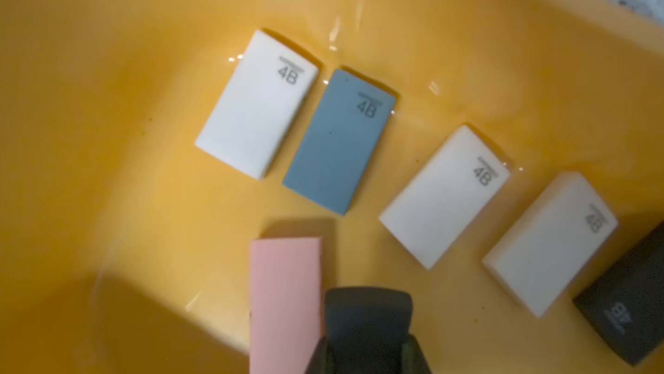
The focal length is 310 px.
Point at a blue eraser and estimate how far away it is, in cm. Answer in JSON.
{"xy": [346, 126], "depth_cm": 11.1}
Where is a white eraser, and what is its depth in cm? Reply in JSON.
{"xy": [241, 136], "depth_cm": 10.8}
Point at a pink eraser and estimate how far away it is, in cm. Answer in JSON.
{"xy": [284, 261], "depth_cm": 10.8}
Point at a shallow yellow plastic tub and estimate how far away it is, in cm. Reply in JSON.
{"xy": [98, 10], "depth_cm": 8.4}
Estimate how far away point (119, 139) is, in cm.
10.8
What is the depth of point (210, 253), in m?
0.118
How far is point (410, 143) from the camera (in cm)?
12.1
